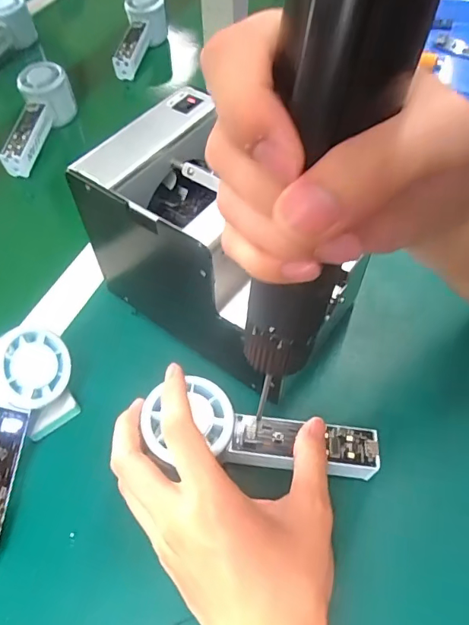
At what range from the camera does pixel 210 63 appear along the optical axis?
13.1 cm

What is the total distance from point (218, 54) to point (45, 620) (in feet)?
1.064

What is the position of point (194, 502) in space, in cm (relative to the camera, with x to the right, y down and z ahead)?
(-2.1, 9.6, 24.3)

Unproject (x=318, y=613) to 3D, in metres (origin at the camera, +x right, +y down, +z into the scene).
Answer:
(0.041, 0.147, 0.241)

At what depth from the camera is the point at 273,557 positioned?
0.243 m

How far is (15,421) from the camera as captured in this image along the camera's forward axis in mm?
317

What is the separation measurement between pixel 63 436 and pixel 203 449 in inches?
5.75

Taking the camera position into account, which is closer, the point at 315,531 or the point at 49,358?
the point at 315,531

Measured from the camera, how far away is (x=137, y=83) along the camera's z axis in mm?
733

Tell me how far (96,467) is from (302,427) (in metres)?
0.156

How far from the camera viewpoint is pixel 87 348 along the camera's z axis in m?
0.393

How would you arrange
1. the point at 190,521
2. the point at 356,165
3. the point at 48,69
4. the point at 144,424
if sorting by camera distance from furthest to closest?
the point at 48,69
the point at 144,424
the point at 190,521
the point at 356,165

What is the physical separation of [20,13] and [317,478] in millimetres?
771

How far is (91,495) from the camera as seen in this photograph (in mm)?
333

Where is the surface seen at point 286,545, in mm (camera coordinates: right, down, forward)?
(26, 119, 248)

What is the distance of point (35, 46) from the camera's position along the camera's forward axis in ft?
2.380

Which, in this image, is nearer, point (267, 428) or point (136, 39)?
point (267, 428)

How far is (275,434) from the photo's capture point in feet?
1.014

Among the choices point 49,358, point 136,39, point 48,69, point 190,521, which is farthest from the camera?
point 136,39

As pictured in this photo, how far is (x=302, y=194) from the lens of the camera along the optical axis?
0.402 ft

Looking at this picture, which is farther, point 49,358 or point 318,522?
point 49,358

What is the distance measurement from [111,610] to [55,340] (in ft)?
0.582

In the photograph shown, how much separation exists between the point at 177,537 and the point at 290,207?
0.196 metres
